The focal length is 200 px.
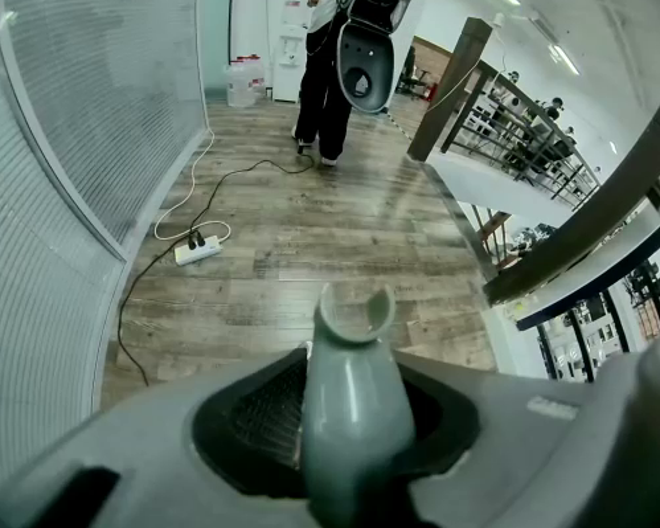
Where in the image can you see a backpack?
[349, 12]

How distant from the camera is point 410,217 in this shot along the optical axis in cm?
126.7

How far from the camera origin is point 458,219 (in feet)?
4.570

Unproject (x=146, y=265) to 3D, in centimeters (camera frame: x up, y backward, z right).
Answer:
(-1.9, -75.5, -87.6)

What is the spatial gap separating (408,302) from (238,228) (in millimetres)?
925

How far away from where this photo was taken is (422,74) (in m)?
3.426

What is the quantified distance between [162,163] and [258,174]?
2.072ft

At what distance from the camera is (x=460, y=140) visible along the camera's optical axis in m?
2.790

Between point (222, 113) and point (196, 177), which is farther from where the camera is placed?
point (222, 113)

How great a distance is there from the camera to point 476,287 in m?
1.067

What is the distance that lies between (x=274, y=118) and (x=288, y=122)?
177mm

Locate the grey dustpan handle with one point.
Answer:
(352, 401)

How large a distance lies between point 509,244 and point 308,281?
4.582 m

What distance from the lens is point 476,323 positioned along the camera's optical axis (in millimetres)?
939

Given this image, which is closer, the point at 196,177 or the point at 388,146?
the point at 196,177

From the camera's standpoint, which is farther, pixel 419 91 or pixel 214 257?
pixel 419 91

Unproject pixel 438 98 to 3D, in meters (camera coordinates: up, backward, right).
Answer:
(1.408, -1.277, 0.944)

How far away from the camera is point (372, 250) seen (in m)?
1.054

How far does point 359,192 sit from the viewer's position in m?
1.291
